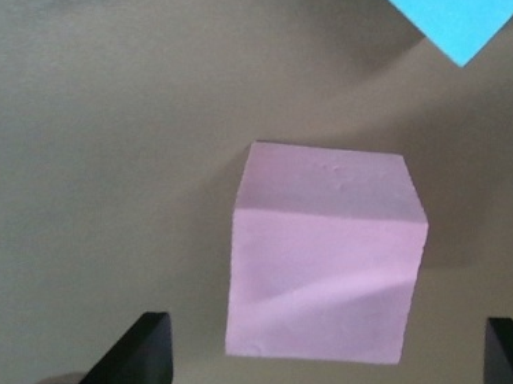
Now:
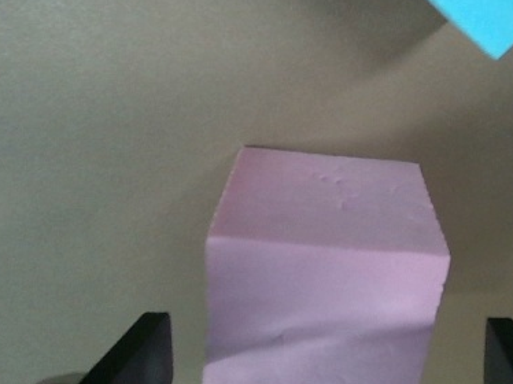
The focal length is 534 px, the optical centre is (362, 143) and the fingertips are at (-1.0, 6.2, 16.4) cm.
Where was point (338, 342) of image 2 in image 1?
[338, 297]
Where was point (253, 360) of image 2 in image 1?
[268, 313]
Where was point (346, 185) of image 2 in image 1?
[342, 172]
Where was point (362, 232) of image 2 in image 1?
[358, 206]
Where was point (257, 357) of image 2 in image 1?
[271, 311]
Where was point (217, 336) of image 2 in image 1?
[238, 294]
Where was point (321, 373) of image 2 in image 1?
[324, 324]
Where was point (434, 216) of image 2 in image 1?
[415, 195]
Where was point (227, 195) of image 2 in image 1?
[245, 178]
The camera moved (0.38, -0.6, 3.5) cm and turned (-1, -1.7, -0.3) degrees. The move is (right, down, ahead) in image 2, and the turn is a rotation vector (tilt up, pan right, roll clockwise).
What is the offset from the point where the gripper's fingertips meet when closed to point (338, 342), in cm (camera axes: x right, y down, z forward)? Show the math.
Same point in image 1: (338, 297)
Lens distortion: small
Corrected for the turn = (338, 297) rotated by (1, 1.7, 0.3) degrees = (353, 287)
Shift in y = 287 - 342 = -55 px
Pixels from centre = 287 - 143 = 144 px
Depth = (focal length × move down - pixels from centre × move ahead) / shift = (534 × (-0.6) - 144 × 3.5) / (-55) = (-320.4 - 504) / (-55) = -824.4 / (-55) = 15.0 cm
Right of the camera = (x - centre x) × depth / focal length = (338 - 362) × 15.0 / 534 = -0.7 cm
Down from the camera = (y - centre y) × depth / focal length = (342 - 143) × 15.0 / 534 = 5.6 cm
From the fingertips = (right, down, depth) - fingertips = (-0.7, 5.6, 15.0) - (-1.0, 6.2, 16.4) = (0.3, -0.6, -1.4) cm
Between the fingers? yes
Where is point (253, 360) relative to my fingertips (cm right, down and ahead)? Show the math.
Same point in image 1: (268, 313)
Lens distortion: small
Corrected for the turn = (268, 313) rotated by (1, 1.7, 0.3) degrees = (284, 302)
Shift in y = 302 - 360 = -58 px
Pixels from centre = 302 - 143 = 159 px
Depth = (focal length × move down - pixels from centre × move ahead) / shift = (534 × (-0.6) - 159 × 3.5) / (-58) = (-320.4 - 556.5) / (-58) = -876.9 / (-58) = 15.1 cm
Right of the camera = (x - centre x) × depth / focal length = (253 - 362) × 15.1 / 534 = -3.1 cm
Down from the camera = (y - centre y) × depth / focal length = (360 - 143) × 15.1 / 534 = 6.1 cm
From the fingertips = (right, down, depth) - fingertips = (-3.1, 6.1, 15.1) - (-1.0, 6.2, 16.4) = (-2.1, -0.1, -1.3) cm
Between the fingers? maybe
